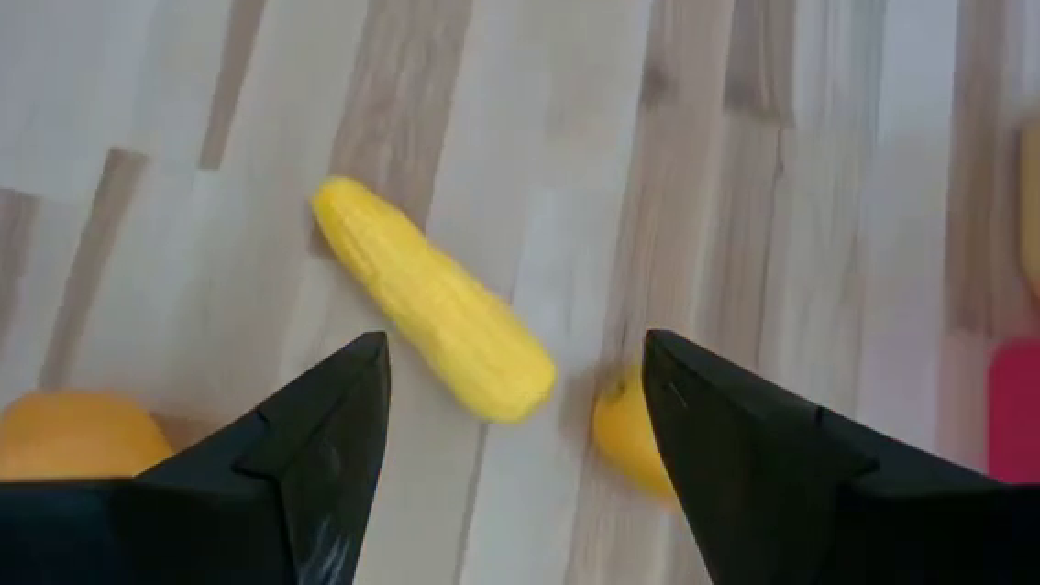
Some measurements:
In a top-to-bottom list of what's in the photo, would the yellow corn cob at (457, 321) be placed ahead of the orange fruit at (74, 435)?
yes
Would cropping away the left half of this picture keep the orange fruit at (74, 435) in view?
no
